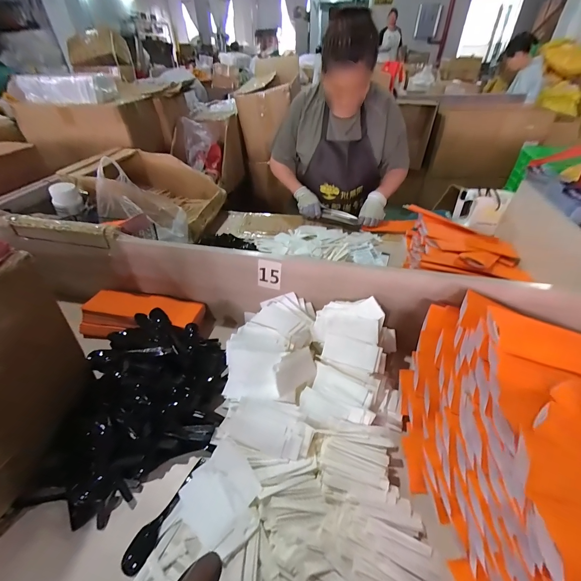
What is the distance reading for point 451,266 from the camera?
740mm

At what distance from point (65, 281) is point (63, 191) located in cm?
41.6

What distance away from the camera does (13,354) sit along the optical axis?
0.422 m

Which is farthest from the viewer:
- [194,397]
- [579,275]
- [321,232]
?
[321,232]

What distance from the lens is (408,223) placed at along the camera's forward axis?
3.397 ft

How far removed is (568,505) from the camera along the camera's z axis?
0.314 meters

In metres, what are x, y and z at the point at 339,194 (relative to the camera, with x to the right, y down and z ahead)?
(0.185, -0.360, 1.109)

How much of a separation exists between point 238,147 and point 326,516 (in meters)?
1.565

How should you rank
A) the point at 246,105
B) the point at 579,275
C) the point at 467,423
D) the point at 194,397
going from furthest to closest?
the point at 246,105 > the point at 579,275 > the point at 194,397 > the point at 467,423

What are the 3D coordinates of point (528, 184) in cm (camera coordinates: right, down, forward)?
(68.9, -30.7, 85.3)

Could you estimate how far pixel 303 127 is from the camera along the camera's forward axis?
42.77 inches

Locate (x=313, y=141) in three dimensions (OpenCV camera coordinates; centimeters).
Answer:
(8.6, -55.1, 108.6)

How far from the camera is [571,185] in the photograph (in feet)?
2.434

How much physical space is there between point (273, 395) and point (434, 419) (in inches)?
10.48

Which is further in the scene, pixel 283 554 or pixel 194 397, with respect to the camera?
pixel 194 397

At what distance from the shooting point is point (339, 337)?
54.6 centimetres

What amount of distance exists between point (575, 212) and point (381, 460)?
0.712 m

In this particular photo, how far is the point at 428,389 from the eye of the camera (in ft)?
1.648

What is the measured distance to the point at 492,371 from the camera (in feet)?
1.371

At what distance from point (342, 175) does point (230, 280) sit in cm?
59.8

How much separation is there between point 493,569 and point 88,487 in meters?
0.542

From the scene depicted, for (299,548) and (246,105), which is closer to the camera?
(299,548)

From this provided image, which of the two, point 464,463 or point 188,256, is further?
point 188,256
